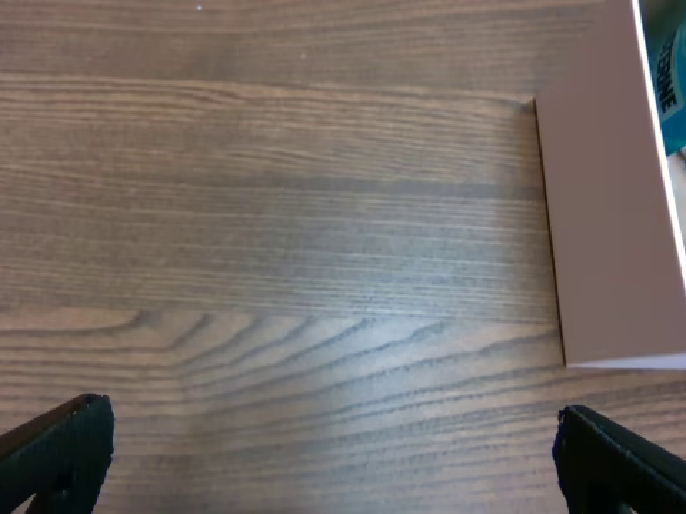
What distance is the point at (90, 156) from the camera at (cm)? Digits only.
29.7
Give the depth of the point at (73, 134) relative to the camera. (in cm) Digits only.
30.1
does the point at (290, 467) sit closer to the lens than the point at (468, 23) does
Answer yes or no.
Yes
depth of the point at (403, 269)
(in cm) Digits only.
28.8
